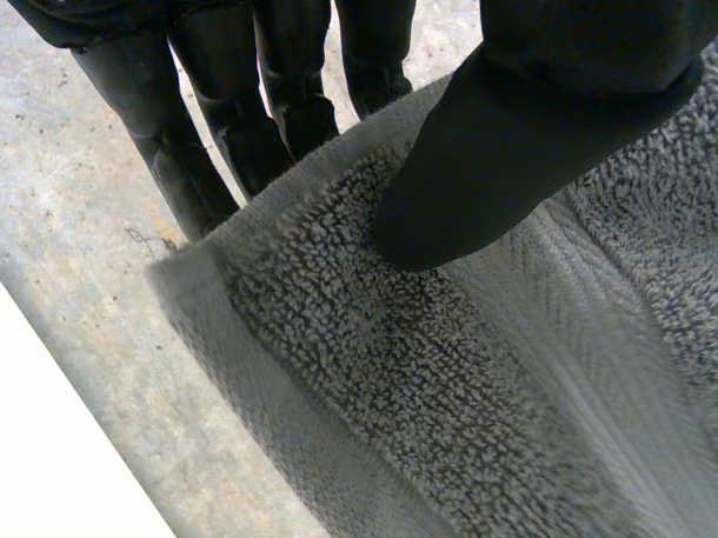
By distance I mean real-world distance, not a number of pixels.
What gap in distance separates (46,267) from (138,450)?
0.934ft

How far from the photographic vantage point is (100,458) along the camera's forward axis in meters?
0.594

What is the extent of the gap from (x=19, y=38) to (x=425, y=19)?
59.7 centimetres

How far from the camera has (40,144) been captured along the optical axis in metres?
0.650

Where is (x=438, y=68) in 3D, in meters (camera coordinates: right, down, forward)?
(0.125, -0.316, 0.731)

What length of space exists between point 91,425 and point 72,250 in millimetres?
243

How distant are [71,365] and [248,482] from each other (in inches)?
11.63

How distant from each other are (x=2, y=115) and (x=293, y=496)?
0.678 m

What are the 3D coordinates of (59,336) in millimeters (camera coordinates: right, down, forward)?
(-415, 93, 633)

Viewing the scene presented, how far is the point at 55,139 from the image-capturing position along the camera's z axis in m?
0.654

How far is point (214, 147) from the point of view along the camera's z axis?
683mm

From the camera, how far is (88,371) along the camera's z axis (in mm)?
634

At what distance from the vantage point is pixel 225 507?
0.642 metres

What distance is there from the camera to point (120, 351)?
2.104ft

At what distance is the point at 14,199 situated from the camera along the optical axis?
0.641m

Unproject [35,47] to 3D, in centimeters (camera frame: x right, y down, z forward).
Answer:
(-46.2, -31.6, 66.0)

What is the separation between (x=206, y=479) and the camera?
2.107 feet
